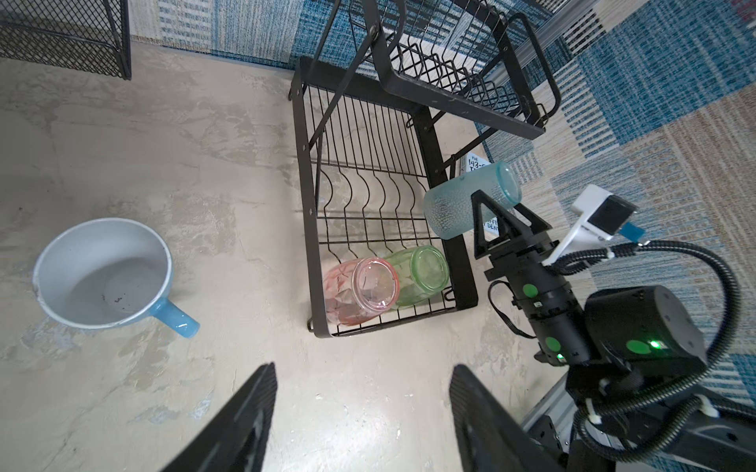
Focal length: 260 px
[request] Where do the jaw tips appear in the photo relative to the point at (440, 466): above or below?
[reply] In the photo, the jaw tips are above the point at (440, 466).
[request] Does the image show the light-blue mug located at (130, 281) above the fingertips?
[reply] Yes.
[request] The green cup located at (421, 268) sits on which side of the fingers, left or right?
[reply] Right, no doubt.
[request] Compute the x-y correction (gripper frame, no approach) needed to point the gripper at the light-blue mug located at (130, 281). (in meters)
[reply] Move the gripper 0.258 m to the left and 0.090 m down.
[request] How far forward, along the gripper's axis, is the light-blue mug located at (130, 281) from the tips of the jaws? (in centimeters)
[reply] Around 17.2 cm forward.
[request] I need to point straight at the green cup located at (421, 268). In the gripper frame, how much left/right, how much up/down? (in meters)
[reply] To center the green cup located at (421, 268) on the tool axis, the gripper moves 0.074 m to the right and 0.114 m down.
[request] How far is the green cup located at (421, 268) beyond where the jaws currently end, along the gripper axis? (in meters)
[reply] Around 0.230 m to go.
